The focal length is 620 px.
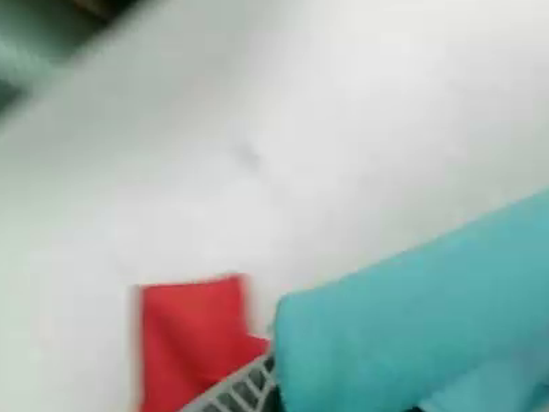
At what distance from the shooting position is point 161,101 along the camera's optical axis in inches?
16.65

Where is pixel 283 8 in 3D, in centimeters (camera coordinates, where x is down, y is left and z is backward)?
(-12.1, -0.6, -39.1)

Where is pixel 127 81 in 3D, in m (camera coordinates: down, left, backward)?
(-0.084, 0.099, -0.441)

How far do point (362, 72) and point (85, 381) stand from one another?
259 millimetres

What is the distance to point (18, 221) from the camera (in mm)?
464

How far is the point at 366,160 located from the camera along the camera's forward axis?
1.124ft

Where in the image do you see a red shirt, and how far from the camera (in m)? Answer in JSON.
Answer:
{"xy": [185, 334], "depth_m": 0.349}

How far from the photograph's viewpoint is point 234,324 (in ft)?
1.124

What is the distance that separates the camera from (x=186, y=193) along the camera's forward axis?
398 millimetres

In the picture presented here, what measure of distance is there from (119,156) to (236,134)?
9.1 cm

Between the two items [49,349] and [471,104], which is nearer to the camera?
[471,104]

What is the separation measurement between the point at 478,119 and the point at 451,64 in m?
0.036

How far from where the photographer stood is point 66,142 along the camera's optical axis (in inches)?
18.00

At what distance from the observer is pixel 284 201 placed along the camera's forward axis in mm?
362

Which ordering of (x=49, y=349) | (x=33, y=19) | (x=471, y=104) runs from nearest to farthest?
(x=471, y=104) → (x=49, y=349) → (x=33, y=19)

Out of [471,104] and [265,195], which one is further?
[265,195]

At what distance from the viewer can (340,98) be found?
35.9cm

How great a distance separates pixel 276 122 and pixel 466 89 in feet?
0.373
